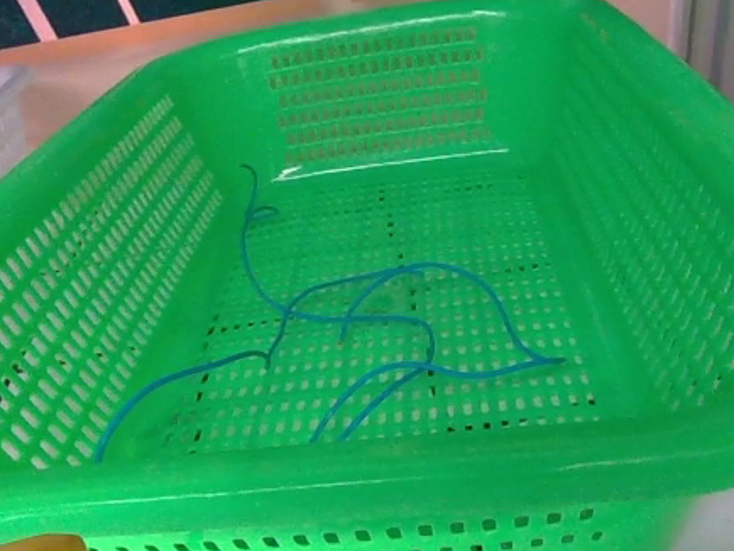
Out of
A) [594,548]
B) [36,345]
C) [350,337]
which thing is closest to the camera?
[594,548]

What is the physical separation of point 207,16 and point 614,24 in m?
0.259

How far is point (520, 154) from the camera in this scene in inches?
16.44

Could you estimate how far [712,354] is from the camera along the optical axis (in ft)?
0.613

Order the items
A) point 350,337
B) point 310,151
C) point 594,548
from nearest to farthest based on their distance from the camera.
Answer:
point 594,548, point 350,337, point 310,151

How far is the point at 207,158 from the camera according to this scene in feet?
1.364

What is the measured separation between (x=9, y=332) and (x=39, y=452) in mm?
42

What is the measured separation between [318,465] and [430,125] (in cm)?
34.8

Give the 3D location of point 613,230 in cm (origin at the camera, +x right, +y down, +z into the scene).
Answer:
(10.6, -1.9, 28.3)

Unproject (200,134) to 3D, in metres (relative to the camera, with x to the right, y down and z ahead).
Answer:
(-0.098, -0.083, 0.408)

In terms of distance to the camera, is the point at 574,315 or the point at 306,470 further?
the point at 574,315

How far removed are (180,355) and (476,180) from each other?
20.8 centimetres

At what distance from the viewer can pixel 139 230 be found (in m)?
0.326

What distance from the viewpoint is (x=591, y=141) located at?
32.3 cm

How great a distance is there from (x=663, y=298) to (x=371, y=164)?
0.250 meters

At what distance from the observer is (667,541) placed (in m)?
0.172

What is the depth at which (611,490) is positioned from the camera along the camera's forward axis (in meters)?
0.108

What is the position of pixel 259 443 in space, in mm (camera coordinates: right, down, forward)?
(-41, 65, 255)

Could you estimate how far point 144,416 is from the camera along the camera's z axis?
27.4 centimetres

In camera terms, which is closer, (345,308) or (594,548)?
(594,548)

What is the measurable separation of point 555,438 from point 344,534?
0.214ft

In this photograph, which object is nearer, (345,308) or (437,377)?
(437,377)

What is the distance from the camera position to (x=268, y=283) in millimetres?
352
